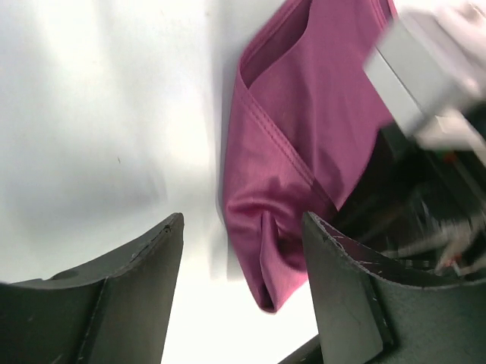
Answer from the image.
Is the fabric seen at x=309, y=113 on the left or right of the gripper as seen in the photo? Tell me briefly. Going by the photo, right.
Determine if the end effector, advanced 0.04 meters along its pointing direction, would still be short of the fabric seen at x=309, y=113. yes
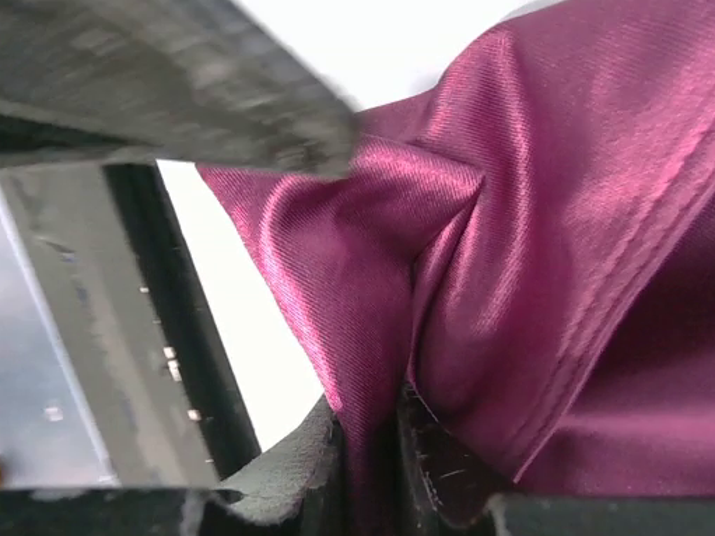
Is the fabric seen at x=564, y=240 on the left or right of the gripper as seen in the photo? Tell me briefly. Going by the photo, right.
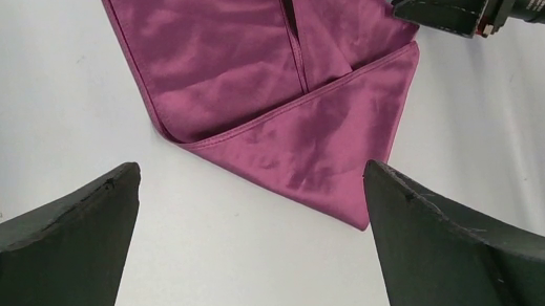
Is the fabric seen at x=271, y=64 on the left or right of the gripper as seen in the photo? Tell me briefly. Going by the photo, right.
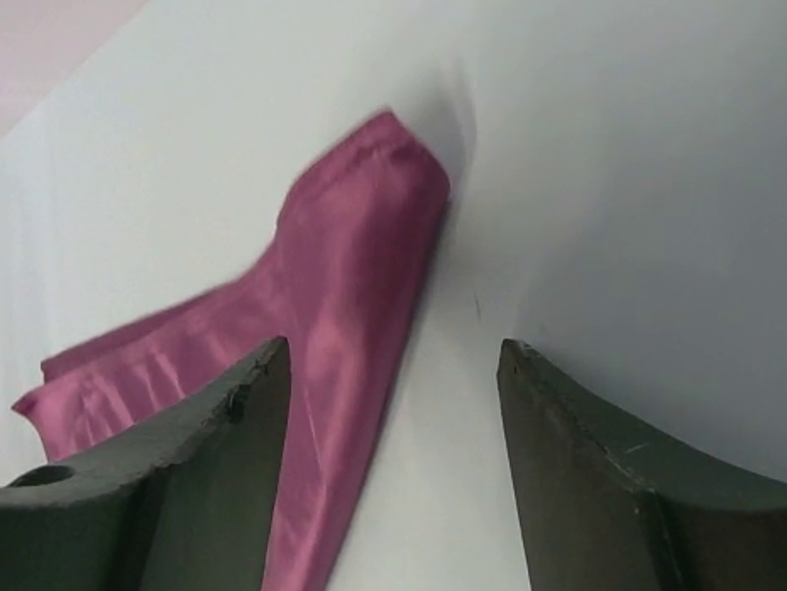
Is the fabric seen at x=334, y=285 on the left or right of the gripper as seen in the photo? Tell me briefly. Going by the photo, left.
